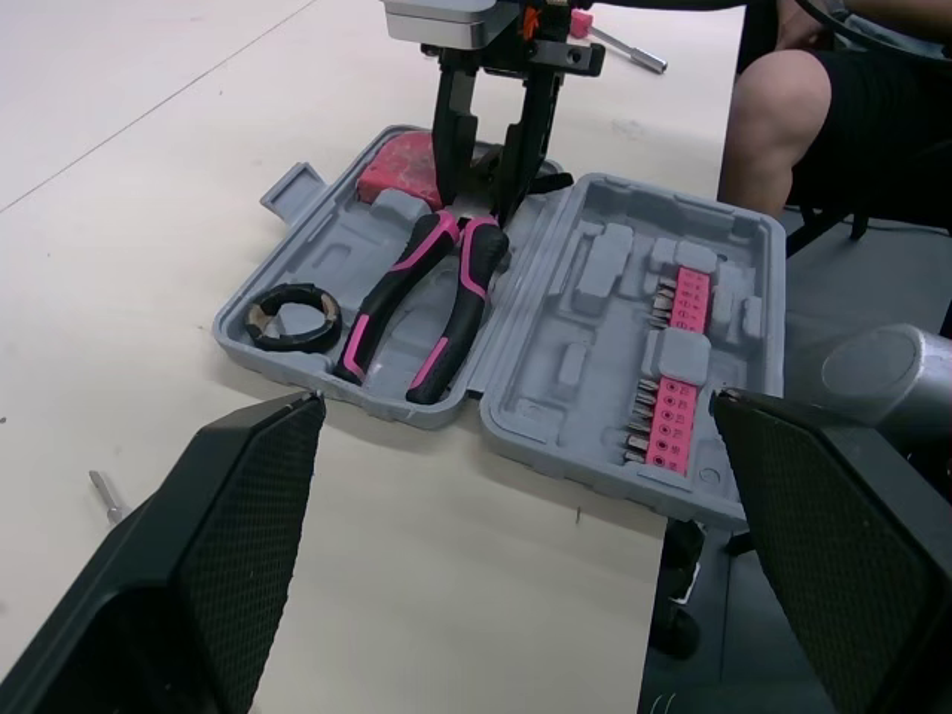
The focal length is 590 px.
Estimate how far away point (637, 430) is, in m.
0.241
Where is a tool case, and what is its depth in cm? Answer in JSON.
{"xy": [567, 342], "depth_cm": 27.4}
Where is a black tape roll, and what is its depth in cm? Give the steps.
Position in the image: (302, 293)
Edge pixels: (246, 318), (341, 318)
Apparent size = 341 - 246 = 95 px
Actual size ≈ 4.4 cm
Depth = focal length × actual size / apparent size = 590 × 4.4 / 95 = 27.3 cm
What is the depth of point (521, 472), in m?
0.241
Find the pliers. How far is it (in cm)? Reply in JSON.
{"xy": [435, 237], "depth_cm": 28.4}
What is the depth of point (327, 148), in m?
0.394
